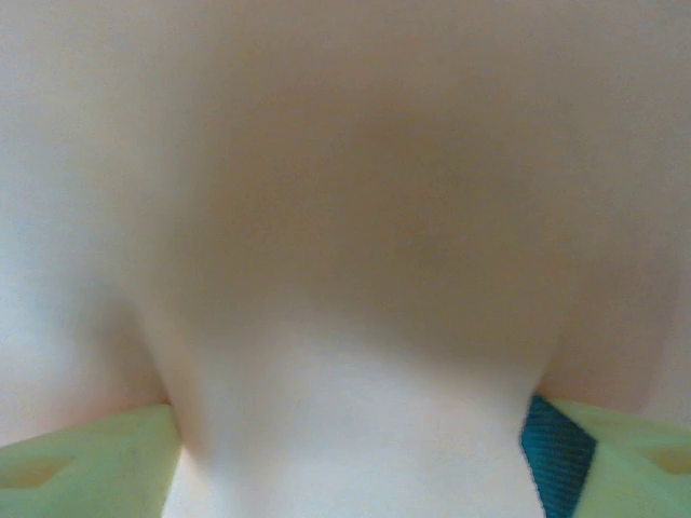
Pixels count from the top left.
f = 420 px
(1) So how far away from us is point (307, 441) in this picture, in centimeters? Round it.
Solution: Around 9 cm
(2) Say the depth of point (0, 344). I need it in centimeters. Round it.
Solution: Around 8 cm
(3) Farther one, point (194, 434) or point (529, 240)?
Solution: Point (194, 434)
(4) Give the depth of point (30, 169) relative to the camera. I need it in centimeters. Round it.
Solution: Around 7 cm
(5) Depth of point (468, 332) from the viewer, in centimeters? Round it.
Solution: Around 8 cm
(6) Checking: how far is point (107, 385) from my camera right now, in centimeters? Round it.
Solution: Around 9 cm
